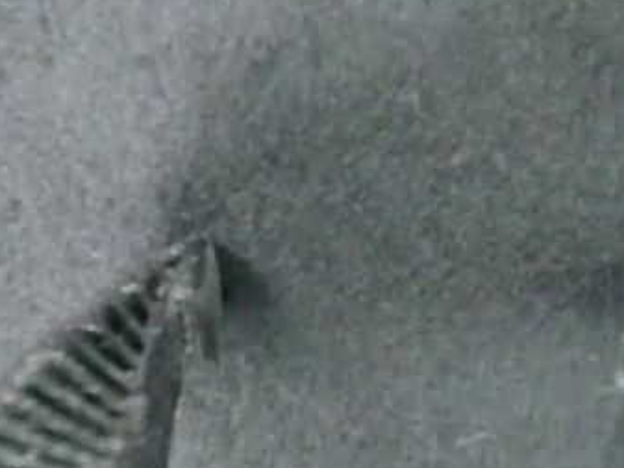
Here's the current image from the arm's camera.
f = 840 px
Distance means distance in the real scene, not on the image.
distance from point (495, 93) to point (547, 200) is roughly 0.6 inches
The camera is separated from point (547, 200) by 4.5 inches.
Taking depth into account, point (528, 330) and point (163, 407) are 2.1 inches apart.
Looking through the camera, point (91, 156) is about 4.2 inches away.
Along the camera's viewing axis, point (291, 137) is 4.3 inches out.
